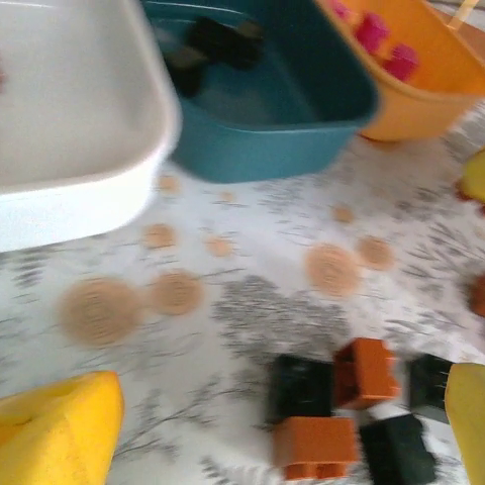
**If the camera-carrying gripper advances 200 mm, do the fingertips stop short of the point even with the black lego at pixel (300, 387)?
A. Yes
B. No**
B

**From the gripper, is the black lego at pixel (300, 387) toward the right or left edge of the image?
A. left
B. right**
B

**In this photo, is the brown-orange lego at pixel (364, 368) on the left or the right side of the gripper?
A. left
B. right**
B

